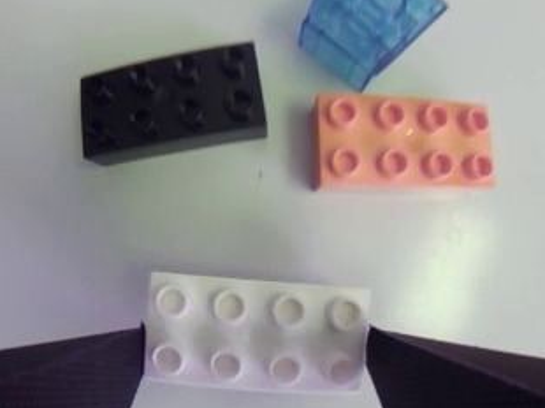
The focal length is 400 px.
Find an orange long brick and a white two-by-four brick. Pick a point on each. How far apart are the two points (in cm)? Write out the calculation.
Orange long brick: at (401, 143), depth ~ 12.1 cm
White two-by-four brick: at (259, 338), depth ~ 11.0 cm
Difference in the image plane ~ 7.4 cm
Depth difference = 12.1 - 11.0 = 1.1 cm
Straight-line distance = sqrt(difference in the image plane**2 + depth difference**2) = sqrt(7.4**2 + 1.1**2) = 7.5 cm
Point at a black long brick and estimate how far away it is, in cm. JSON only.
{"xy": [174, 102], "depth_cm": 12.2}
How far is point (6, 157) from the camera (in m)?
0.14
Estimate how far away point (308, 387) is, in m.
0.11
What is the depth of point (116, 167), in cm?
14.3
